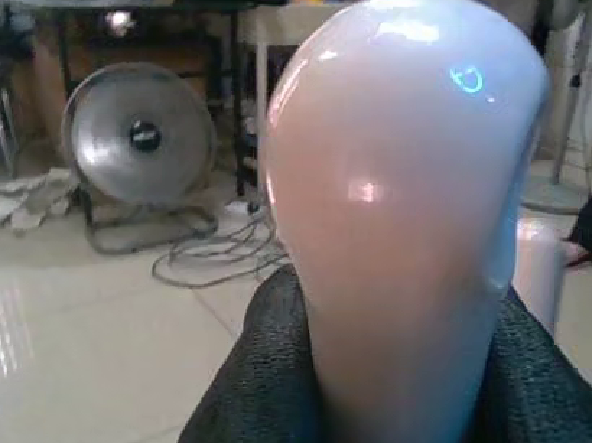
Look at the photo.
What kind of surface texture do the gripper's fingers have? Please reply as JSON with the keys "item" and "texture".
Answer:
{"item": "gripper fingers", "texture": "rough, finely bumpy"}
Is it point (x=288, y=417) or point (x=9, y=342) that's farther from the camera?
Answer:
point (x=9, y=342)
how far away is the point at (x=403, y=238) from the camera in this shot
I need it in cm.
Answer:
about 5.7 centimeters
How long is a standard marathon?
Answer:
About 42.2 kilometres
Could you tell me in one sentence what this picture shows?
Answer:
A smooth, pale object with a rounded top is held up close between dark gripper fingers, with a round metal floor fan, loose cables and a light tiled floor behind it.
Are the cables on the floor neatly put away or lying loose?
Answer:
Lying loose
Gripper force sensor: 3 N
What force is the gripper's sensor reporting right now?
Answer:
3 N
